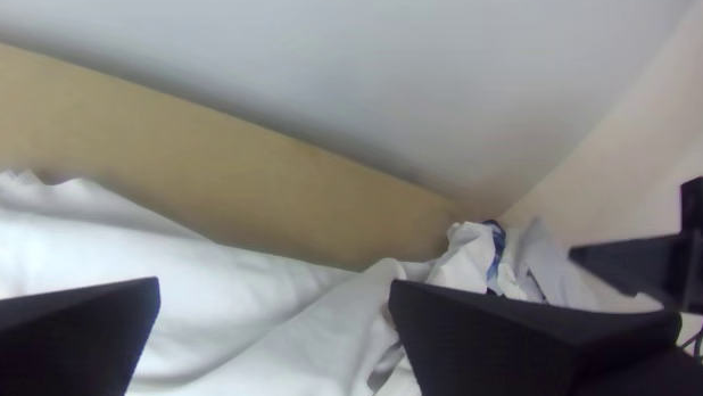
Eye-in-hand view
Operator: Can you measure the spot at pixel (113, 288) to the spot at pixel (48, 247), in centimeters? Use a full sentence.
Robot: Taking depth into account, the spot at pixel (113, 288) and the spot at pixel (48, 247) are 17.6 cm apart.
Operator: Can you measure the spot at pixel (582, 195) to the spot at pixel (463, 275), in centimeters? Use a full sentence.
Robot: Taking depth into account, the spot at pixel (582, 195) and the spot at pixel (463, 275) are 80.4 cm apart.
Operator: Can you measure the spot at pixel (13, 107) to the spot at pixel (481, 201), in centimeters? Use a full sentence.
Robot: Taking depth into account, the spot at pixel (13, 107) and the spot at pixel (481, 201) are 112.1 cm apart.
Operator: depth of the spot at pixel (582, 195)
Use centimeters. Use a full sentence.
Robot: The distance between the lens and the spot at pixel (582, 195) is 103.6 cm.
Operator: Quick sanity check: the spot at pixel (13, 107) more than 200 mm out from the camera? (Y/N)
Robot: Y.
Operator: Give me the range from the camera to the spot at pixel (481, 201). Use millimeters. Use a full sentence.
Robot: The spot at pixel (481, 201) is at a depth of 1127 mm.
